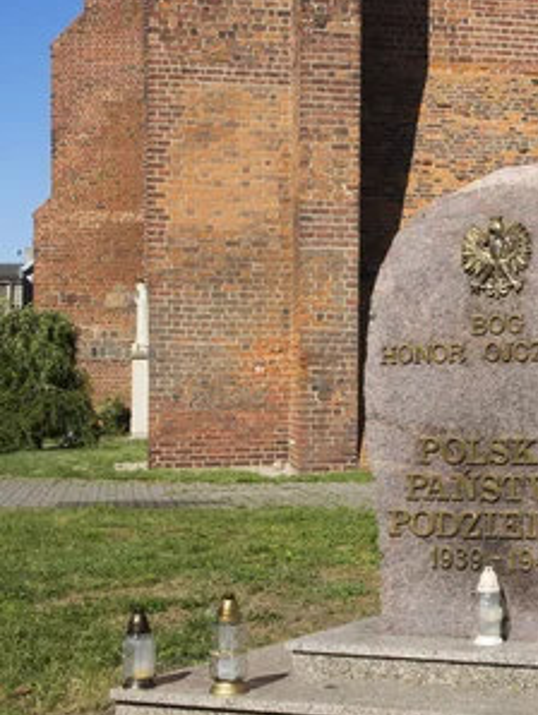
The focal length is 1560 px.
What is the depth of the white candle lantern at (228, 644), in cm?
512.1
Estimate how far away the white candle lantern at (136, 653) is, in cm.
519.9
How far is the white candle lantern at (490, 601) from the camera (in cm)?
539.6
